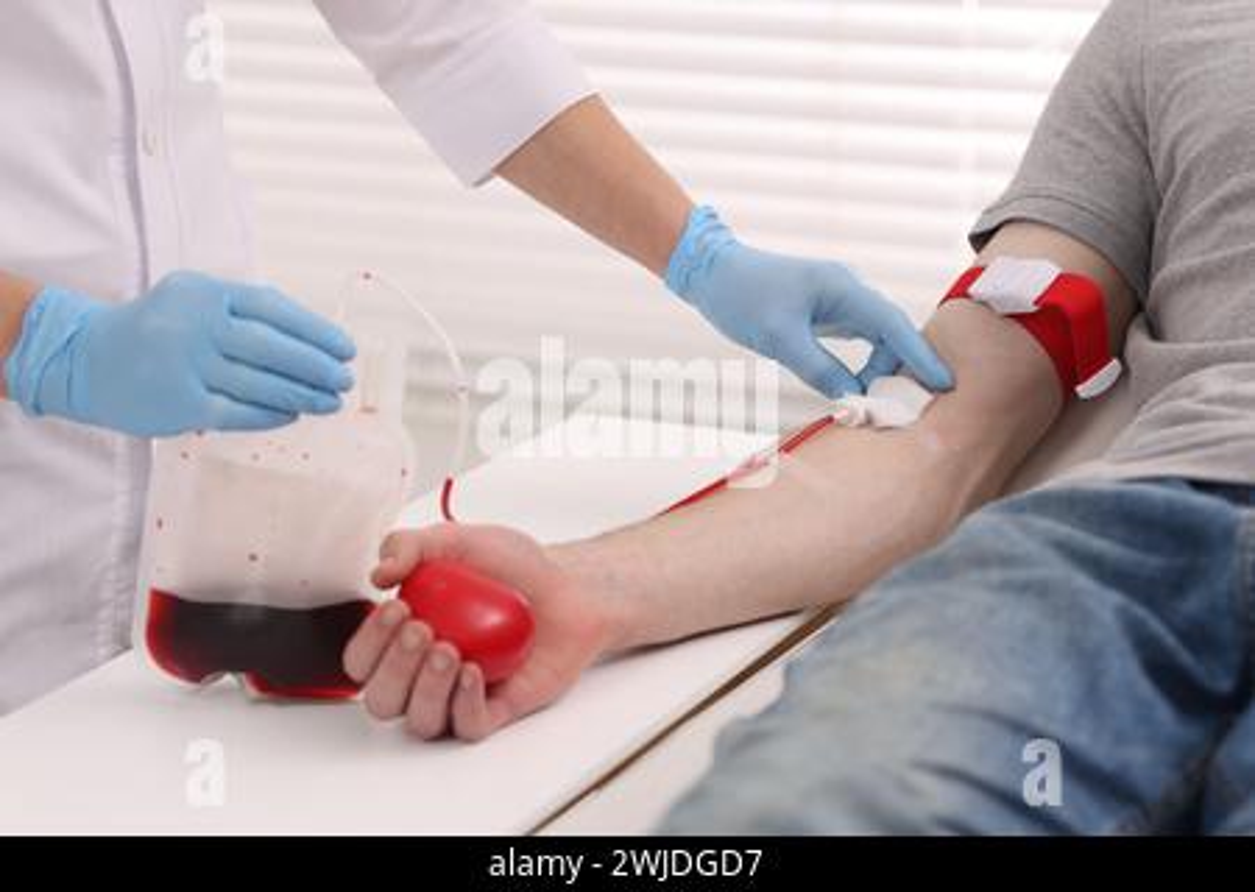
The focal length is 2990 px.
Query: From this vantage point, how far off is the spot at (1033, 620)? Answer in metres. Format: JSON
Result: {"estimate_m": 1.44}
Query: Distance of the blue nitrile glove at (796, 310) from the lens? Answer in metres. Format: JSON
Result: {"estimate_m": 1.82}
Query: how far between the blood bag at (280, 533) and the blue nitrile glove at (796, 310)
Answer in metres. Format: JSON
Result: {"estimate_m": 0.45}
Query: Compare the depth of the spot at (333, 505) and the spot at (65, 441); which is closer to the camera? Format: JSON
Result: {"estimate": "spot at (333, 505)"}
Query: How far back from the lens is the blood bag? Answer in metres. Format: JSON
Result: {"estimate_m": 1.49}
